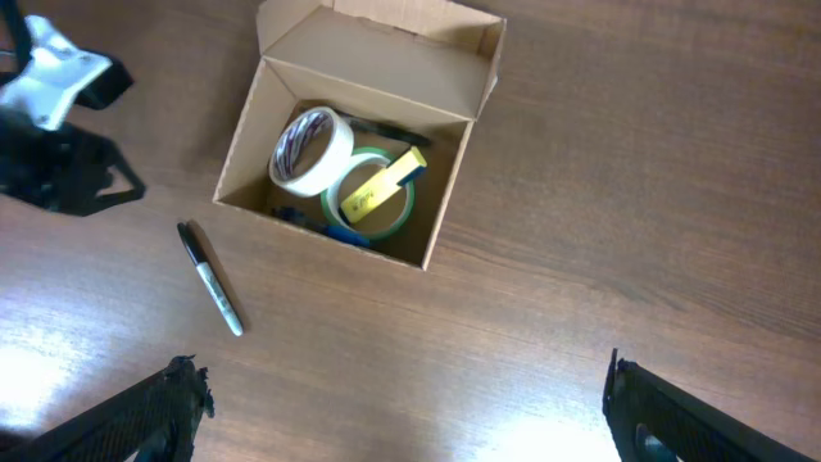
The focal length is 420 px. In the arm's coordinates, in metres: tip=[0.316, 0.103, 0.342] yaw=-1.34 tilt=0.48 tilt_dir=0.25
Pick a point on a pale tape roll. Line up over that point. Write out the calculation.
Pale tape roll: pixel (321, 119)
Spot straight below the gripper: (411, 280)
Gap right in the picture ~ -0.093 m
Gap up in the picture ~ 0.167 m
Picture right, in the arm's axes = (cos(yaw), sin(yaw)) = (cos(-1.34), sin(-1.34)) = (0.229, -0.973)
Picture up, in the arm's axes = (-sin(yaw), cos(yaw)) = (0.973, 0.229)
Move = gap right * picture right + gap up * picture up = -0.093 * (0.229, -0.973) + 0.167 * (0.973, 0.229) = (0.141, 0.129) m
Target = tip + move = (0.316, 0.103) + (0.141, 0.129) = (0.457, 0.232) m
Length of the move = sqrt(0.141**2 + 0.129**2) = 0.191 m
Lined up already (within 0.02 m)? 0.191 >= 0.02, so no
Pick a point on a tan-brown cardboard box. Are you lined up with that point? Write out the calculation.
Tan-brown cardboard box: pixel (391, 59)
Spot straight below the gripper: (411, 280)
Gap right in the picture ~ -0.019 m
Gap up in the picture ~ 0.213 m
Picture right, in the arm's axes = (cos(yaw), sin(yaw)) = (cos(-1.34), sin(-1.34)) = (0.229, -0.973)
Picture up, in the arm's axes = (-sin(yaw), cos(yaw)) = (0.973, 0.229)
Move = gap right * picture right + gap up * picture up = -0.019 * (0.229, -0.973) + 0.213 * (0.973, 0.229) = (0.203, 0.067) m
Target = tip + move = (0.316, 0.103) + (0.203, 0.067) = (0.519, 0.170) m
Length of the move = sqrt(0.203**2 + 0.067**2) = 0.214 m
Lined up (within 0.02 m)? 0.214 >= 0.02, so no
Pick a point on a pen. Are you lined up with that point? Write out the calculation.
Pen: pixel (189, 239)
Spot straight below the gripper: (411, 280)
Gap right in the picture ~ -0.241 m
Gap up in the picture ~ 0.043 m
Picture right, in the arm's axes = (cos(yaw), sin(yaw)) = (cos(-1.34), sin(-1.34)) = (0.229, -0.973)
Picture up, in the arm's axes = (-sin(yaw), cos(yaw)) = (0.973, 0.229)
Move = gap right * picture right + gap up * picture up = -0.241 * (0.229, -0.973) + 0.043 * (0.973, 0.229) = (-0.013, 0.244) m
Target = tip + move = (0.316, 0.103) + (-0.013, 0.244) = (0.303, 0.347) m
Length of the move = sqrt((-0.013)**2 + 0.244**2) = 0.244 m
Lined up (within 0.02 m)? 0.244 >= 0.02, so no
